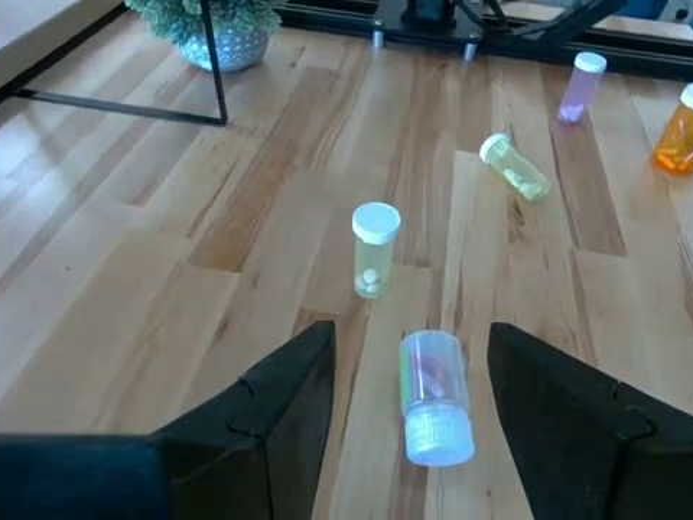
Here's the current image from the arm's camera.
The span of the ribbed white cap near 438,425 from edge to edge is 0.031 metres.
The range from the camera to the ribbed white cap near 438,425 is 0.219 metres.
